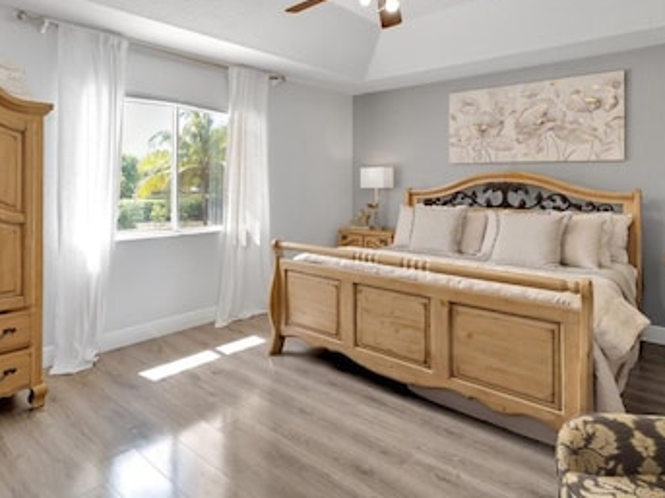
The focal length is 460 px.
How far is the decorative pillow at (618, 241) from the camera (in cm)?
345.7
